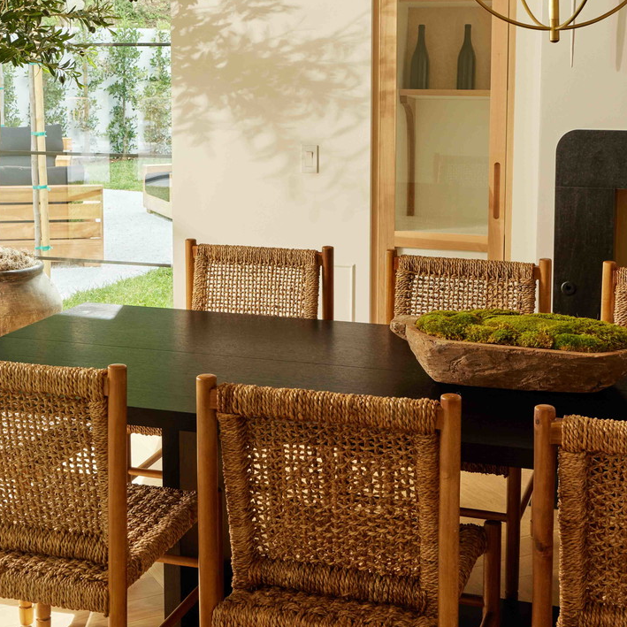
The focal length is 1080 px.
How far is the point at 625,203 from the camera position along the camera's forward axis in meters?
4.45

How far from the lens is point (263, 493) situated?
2.07m

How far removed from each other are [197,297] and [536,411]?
1951 mm

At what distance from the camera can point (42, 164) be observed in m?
5.32

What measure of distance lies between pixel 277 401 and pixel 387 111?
297 cm

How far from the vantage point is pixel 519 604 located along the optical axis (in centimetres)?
292

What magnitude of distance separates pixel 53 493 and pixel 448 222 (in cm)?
287

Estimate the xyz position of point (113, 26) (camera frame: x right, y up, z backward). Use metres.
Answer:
(-0.96, 1.37, -5.10)

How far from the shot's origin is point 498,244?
4.67m

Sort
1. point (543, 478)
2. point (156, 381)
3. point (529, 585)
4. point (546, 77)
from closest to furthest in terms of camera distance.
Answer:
point (543, 478), point (156, 381), point (529, 585), point (546, 77)

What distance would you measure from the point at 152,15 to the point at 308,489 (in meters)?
3.52

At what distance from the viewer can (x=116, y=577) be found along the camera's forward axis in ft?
7.20

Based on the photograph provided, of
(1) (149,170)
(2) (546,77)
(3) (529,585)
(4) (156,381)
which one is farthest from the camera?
(1) (149,170)

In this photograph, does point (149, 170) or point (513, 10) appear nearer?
point (513, 10)

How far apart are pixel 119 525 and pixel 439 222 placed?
286 centimetres

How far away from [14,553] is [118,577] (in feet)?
0.82

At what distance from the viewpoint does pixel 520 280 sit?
10.6 ft

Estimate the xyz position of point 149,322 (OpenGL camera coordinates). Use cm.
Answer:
(-49, -3, -321)

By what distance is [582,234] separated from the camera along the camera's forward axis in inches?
172

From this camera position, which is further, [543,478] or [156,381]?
[156,381]

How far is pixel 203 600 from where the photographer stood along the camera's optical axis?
2157 mm

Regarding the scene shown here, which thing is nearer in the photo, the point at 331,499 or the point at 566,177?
the point at 331,499

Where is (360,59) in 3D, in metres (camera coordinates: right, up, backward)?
(0.20, 1.10, -4.64)
